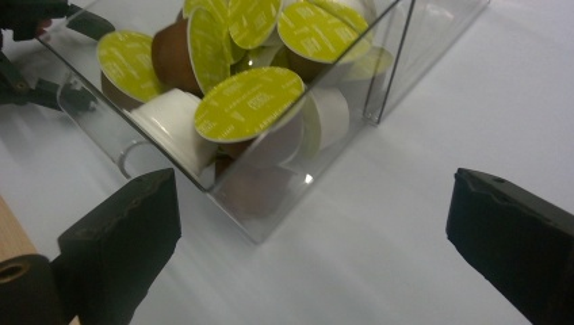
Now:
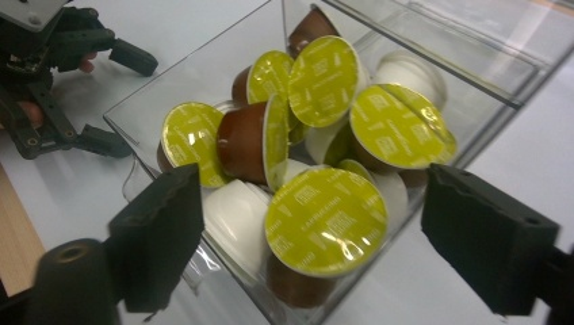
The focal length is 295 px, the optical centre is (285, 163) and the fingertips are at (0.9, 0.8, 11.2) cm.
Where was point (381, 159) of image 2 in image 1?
[305, 56]
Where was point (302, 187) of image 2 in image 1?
[230, 85]
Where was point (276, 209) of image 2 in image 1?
[206, 103]
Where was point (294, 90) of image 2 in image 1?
[233, 20]
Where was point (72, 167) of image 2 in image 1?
[32, 128]
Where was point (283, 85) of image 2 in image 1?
[223, 18]
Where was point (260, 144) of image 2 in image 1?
[186, 49]
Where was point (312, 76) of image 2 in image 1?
[246, 2]
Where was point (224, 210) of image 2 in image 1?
[157, 112]
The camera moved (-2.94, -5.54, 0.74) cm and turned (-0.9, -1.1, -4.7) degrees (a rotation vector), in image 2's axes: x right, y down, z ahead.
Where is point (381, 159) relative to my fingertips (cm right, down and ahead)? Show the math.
Match in image 1: (305, 56)
Lens distortion: small
Corrected for the turn = (305, 56) rotated by (0.9, 1.1, 4.7) degrees = (320, 53)
Disparity in y = 53 - 159 = -106 px
Pixels from centre = 53 - 163 = -110 px
Depth = (focal length · move down - pixels from centre · move ahead) / disparity = (295 · (-5.54) - (-110) · 0.74) / (-106) = (-1634.3 - (-81.4)) / (-106) = -1552.9 / (-106) = 14.7 cm
Right of the camera = (x - centre x) · depth / focal length = (381 - 285) · 14.7 / 295 = 4.8 cm
Down from the camera = (y - centre y) · depth / focal length = (159 - 163) · 14.7 / 295 = -0.2 cm
From the fingertips = (right, down, depth) - fingertips = (4.8, -0.2, 14.7) - (0.9, 0.8, 11.2) = (3.9, -1.0, 3.5) cm
If I closed now, would that point be between the fingertips? no
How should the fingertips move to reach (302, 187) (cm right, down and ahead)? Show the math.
Match in image 1: (230, 85)
Lens distortion: small
Corrected for the turn = (230, 85) rotated by (0.9, 1.1, 4.7) degrees = (242, 76)
Disparity in y = 76 - 187 = -111 px
Pixels from centre = 76 - 163 = -87 px
Depth = (focal length · move down - pixels from centre · move ahead) / disparity = (295 · (-5.54) - (-87) · 0.74) / (-111) = (-1634.3 - (-64.38)) / (-111) = -1569.92 / (-111) = 14.1 cm
Right of the camera = (x - centre x) · depth / focal length = (302 - 285) · 14.1 / 295 = 0.8 cm
Down from the camera = (y - centre y) · depth / focal length = (187 - 163) · 14.1 / 295 = 1.1 cm
From the fingertips = (right, down, depth) - fingertips = (0.8, 1.1, 14.1) - (0.9, 0.8, 11.2) = (-0.1, 0.3, 2.9) cm
If I closed now, would that point be between the fingertips? no
